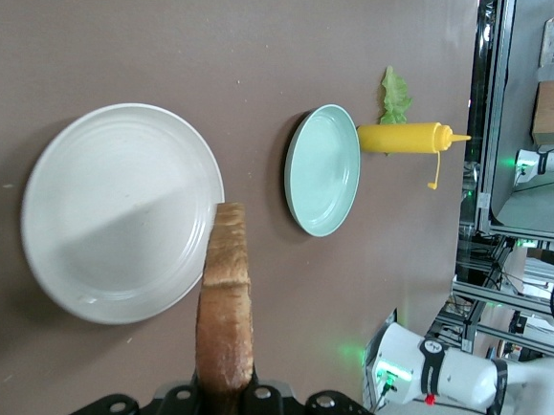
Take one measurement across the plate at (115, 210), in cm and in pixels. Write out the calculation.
True size: about 20.2 cm
Opposite edges: (85, 320), (151, 106)
Apparent size = sqrt((151 - 85)^2 + (320 - 106)^2) = 224 px
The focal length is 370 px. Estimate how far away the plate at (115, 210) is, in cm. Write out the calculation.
Depth = focal length * true size / apparent size = 370 * 20.2 / 224 = 33.4 cm
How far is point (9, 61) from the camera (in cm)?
27.2
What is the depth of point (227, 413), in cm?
11.5
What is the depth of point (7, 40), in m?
0.269
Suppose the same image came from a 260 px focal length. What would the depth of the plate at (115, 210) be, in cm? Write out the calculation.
Depth = focal length * true size / apparent size = 260 * 20.2 / 224 = 23.4 cm
